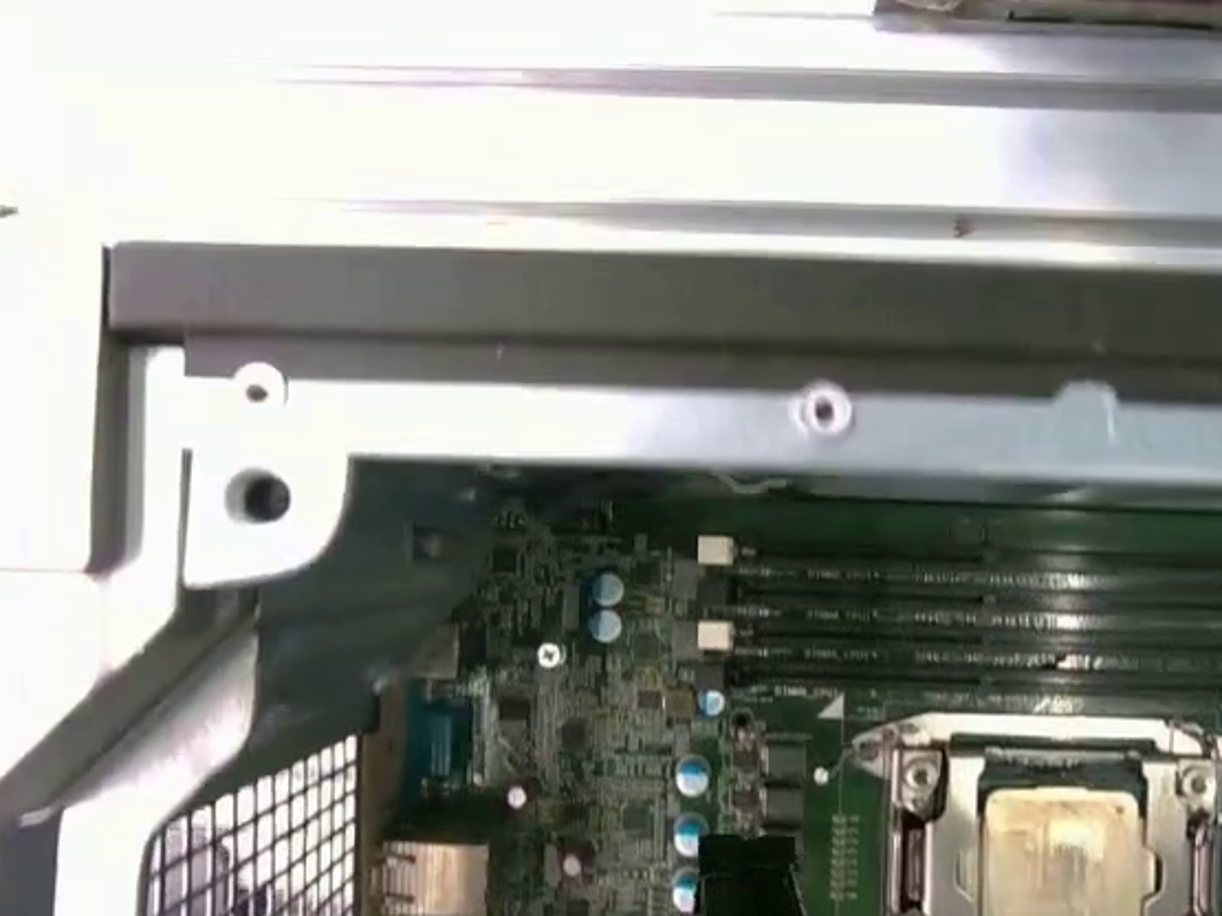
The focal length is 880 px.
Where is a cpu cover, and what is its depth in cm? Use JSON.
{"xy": [939, 846], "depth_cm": 21.6}
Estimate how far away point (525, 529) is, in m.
0.225
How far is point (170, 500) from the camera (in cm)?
7.9
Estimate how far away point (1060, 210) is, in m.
0.250
